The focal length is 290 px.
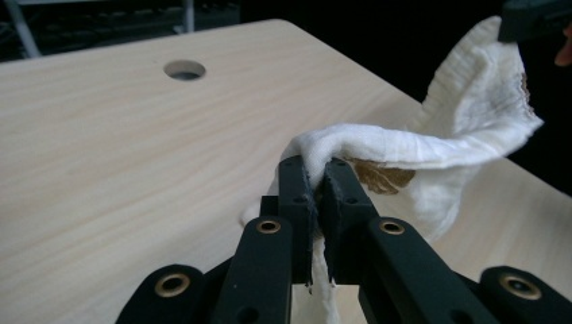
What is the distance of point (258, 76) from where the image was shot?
1.264 feet

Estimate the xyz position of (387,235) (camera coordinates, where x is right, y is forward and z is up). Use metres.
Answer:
(0.023, 0.067, -0.017)

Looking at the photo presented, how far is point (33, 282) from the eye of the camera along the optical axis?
0.176 m

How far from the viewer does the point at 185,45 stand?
0.404 m

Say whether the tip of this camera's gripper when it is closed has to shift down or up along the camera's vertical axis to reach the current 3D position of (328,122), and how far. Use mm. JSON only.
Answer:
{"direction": "up", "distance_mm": 55}

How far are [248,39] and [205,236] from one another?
0.337 meters

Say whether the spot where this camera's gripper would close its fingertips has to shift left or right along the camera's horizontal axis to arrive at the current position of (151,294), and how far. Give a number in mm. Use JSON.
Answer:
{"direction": "left", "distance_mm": 35}

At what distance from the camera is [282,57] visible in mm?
435

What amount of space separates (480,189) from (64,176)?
0.400 metres

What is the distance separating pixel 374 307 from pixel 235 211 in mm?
183

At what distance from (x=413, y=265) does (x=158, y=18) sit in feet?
6.880

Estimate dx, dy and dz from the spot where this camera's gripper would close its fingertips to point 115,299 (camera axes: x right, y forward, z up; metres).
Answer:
(-0.115, 0.066, -0.077)

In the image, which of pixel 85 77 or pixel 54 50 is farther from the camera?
pixel 54 50

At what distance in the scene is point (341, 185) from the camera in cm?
8.5

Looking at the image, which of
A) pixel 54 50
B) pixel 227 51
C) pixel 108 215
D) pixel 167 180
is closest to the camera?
pixel 108 215

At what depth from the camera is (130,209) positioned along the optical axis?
0.221 metres

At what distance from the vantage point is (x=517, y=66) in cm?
19.4

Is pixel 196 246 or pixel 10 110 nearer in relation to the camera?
pixel 196 246

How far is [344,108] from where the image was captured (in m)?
0.375

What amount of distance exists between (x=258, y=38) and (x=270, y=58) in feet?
0.201

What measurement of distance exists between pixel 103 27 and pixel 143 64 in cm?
163.4

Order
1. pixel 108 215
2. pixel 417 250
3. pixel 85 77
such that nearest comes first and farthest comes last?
pixel 417 250 < pixel 108 215 < pixel 85 77

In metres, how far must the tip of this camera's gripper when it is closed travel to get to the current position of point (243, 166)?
0.167

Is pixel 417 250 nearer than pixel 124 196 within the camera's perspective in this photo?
Yes

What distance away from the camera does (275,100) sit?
35.7 cm

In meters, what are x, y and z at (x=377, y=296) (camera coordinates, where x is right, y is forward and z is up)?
(0.021, 0.067, -0.031)

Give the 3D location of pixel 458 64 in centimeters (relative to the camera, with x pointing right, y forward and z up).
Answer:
(11.9, 20.1, 6.8)
